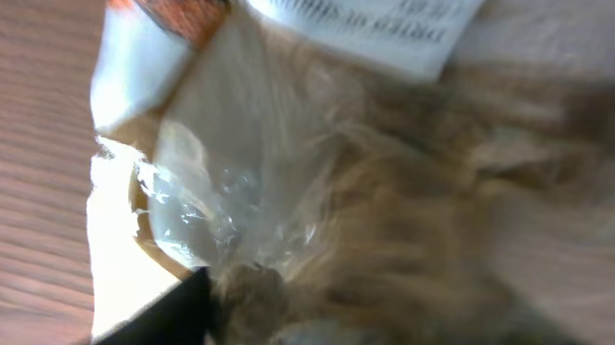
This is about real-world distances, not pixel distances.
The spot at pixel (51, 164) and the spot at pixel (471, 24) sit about 12.3 centimetres from each other.
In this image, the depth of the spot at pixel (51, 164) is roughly 10.2 centimetres.
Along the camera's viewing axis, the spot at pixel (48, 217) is 10.9 centimetres out.
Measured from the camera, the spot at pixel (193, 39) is 8.2 centimetres away.
